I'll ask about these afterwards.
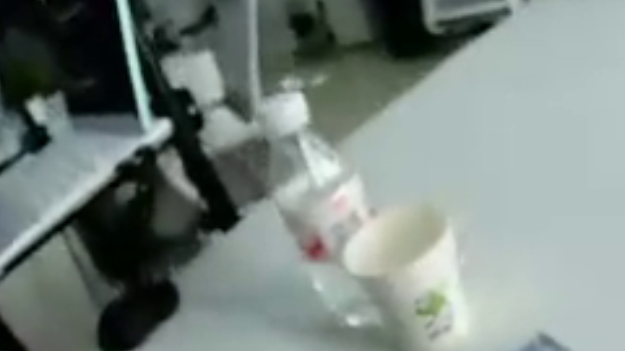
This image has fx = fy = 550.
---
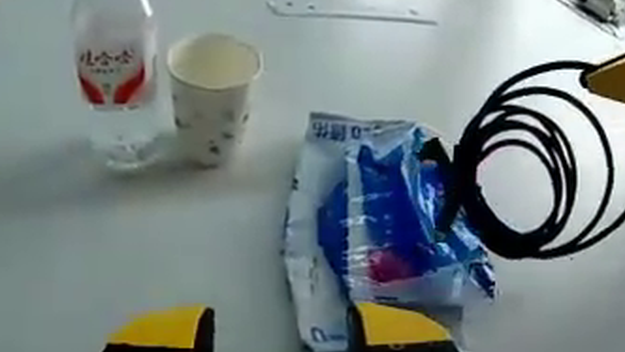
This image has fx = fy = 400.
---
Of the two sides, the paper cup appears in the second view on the left.
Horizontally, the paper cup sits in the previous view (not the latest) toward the right.
